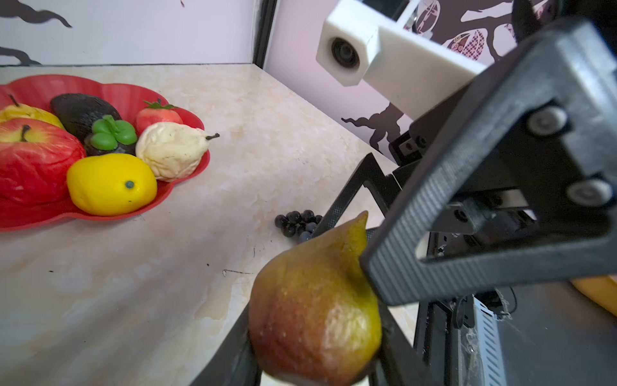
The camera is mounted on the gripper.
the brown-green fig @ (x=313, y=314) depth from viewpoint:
63 mm
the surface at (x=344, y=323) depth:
62 mm
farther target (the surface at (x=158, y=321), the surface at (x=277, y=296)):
the surface at (x=158, y=321)
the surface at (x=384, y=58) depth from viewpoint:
116 mm
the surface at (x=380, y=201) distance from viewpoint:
169 mm
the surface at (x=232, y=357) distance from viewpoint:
62 mm
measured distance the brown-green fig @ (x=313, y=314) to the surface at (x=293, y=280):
12 mm
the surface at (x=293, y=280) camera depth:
71 mm
